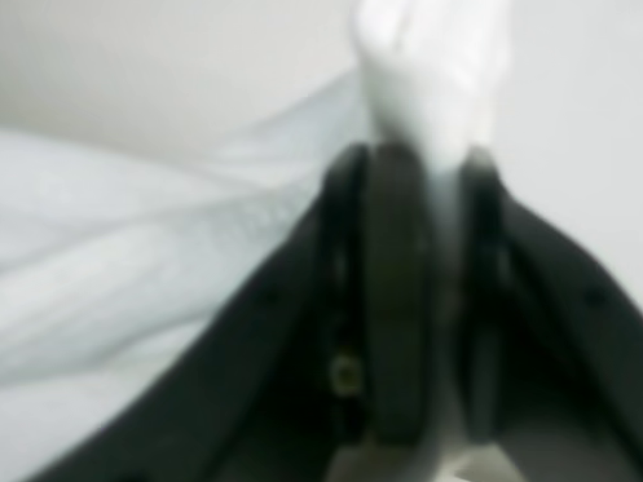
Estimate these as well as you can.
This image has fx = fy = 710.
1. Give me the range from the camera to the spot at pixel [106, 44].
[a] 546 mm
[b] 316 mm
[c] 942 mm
a
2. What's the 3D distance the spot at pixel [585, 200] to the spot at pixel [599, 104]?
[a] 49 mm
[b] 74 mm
b
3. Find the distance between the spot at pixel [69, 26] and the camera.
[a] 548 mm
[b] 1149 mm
a
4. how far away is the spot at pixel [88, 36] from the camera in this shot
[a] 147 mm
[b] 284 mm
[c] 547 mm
c
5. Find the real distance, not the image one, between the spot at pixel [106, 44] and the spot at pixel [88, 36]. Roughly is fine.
14 mm.
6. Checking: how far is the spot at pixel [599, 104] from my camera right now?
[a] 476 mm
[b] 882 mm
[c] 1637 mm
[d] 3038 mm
a
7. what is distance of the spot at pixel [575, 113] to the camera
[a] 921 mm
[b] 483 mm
b
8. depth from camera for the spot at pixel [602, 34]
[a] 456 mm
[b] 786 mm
a
